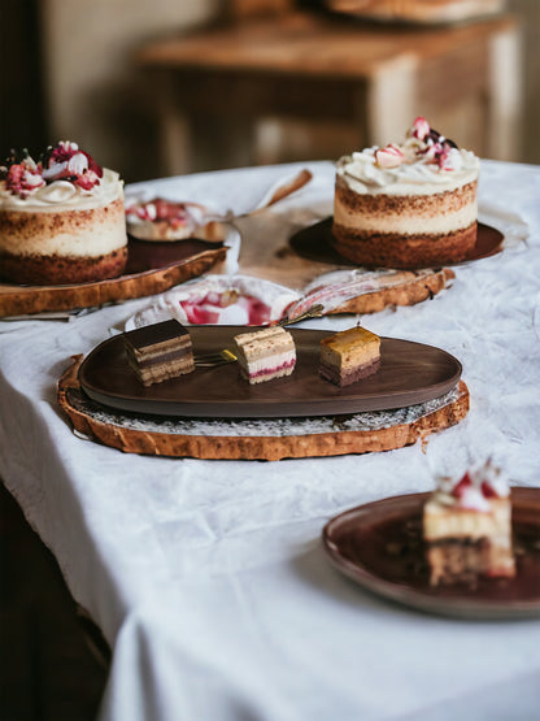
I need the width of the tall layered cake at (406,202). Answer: 6.5 inches
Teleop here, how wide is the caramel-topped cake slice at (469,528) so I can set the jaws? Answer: 2.3 inches
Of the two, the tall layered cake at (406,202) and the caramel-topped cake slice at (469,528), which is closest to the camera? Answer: the caramel-topped cake slice
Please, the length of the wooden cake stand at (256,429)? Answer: 11.9 inches
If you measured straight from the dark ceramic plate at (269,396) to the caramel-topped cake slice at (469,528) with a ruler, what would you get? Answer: 9.6 inches
